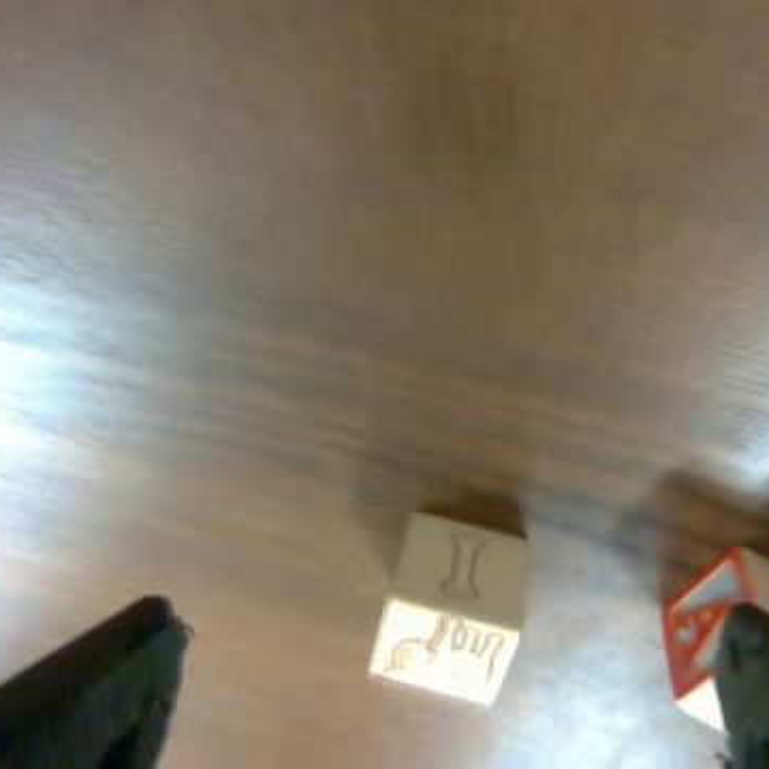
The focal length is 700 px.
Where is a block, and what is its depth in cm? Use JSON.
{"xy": [447, 637], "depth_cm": 15.4}
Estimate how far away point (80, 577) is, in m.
0.209
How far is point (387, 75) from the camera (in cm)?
12.8
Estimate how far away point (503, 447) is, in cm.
16.4
